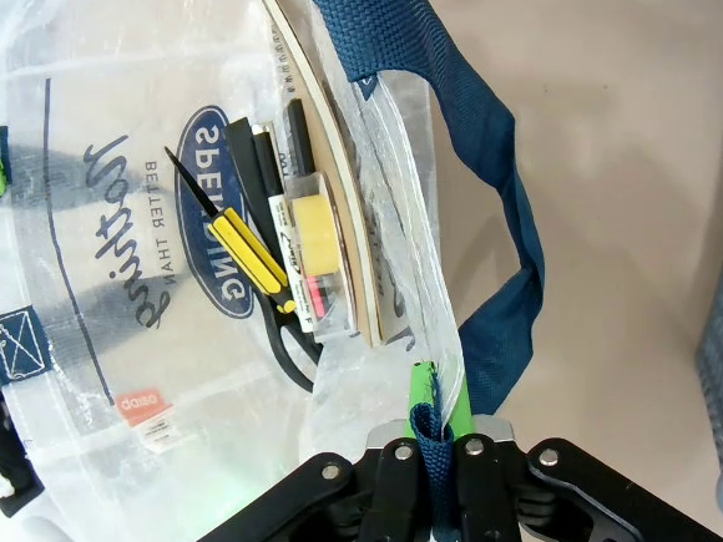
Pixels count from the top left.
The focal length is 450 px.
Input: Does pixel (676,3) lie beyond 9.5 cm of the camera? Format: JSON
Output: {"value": true}
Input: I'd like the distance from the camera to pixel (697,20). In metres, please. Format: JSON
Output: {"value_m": 0.199}
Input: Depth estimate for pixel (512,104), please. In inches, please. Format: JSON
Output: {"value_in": 10.7}
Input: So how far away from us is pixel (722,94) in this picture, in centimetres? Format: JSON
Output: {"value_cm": 20.3}
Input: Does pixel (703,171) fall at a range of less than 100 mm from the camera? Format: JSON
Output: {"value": false}
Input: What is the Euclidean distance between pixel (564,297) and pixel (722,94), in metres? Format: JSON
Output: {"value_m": 0.175}
